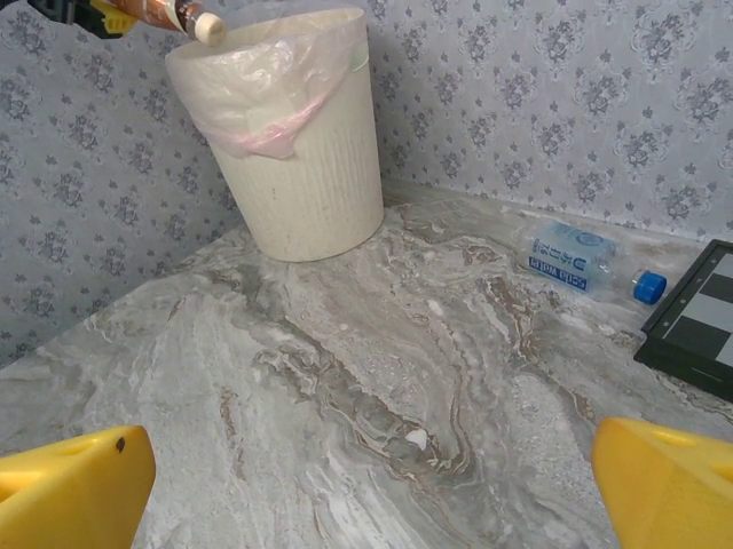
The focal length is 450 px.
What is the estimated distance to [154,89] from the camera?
2.280ft

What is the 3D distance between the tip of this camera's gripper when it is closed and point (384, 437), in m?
0.344

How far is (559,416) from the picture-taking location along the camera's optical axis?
0.401 metres

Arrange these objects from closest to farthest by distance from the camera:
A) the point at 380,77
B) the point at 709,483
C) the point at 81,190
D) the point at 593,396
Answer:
the point at 709,483, the point at 593,396, the point at 81,190, the point at 380,77

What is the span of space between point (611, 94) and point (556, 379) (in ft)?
1.227

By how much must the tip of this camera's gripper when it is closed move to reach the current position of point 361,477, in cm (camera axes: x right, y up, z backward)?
(-0.7, -14.1, -29.5)

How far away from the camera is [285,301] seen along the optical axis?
2.000 feet

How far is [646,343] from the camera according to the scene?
41.5 centimetres

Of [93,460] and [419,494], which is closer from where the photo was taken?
[93,460]

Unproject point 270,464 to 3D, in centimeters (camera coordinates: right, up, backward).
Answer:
(-9.0, -17.7, -41.3)

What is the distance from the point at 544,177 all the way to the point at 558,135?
7.0 centimetres

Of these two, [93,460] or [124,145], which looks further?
[124,145]

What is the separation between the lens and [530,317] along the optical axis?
19.85 inches

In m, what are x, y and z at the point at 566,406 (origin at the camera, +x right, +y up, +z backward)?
(0.182, -0.121, -0.408)

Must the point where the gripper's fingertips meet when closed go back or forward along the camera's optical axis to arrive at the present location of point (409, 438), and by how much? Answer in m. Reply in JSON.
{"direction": "forward", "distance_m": 0.317}

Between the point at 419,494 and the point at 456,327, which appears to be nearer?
the point at 419,494

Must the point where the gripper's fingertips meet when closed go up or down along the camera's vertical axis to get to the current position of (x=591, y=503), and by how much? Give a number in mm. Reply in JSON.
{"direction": "down", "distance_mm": 140}

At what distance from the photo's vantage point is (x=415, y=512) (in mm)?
357

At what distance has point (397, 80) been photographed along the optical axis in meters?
0.760

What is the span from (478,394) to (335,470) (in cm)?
15.3

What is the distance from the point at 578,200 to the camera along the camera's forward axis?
66.3 cm

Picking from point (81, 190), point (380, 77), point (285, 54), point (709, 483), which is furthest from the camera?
point (380, 77)

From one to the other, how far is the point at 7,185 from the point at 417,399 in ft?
1.982

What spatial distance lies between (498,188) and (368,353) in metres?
0.400

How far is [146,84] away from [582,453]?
2.474ft

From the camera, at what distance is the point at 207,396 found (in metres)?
0.496

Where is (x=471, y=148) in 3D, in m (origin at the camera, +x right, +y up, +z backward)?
(0.171, 0.210, -0.739)
